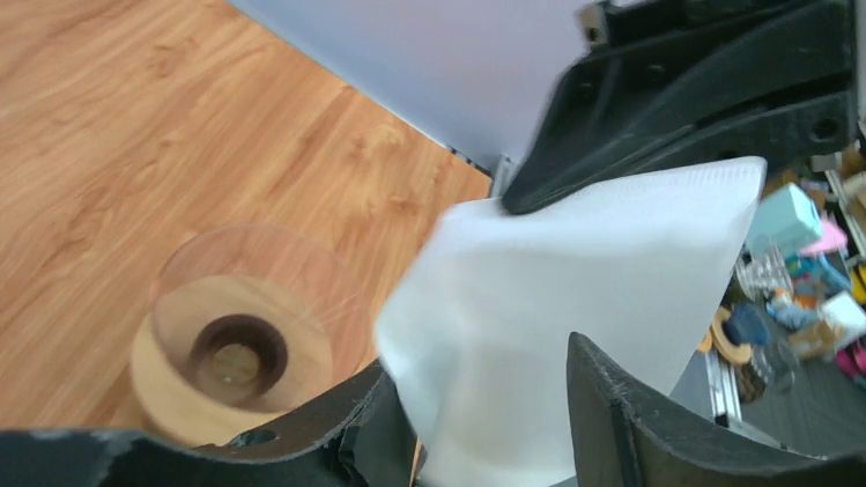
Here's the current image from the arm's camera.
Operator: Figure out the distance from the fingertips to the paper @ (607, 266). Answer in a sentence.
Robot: I estimate 4.0 cm.
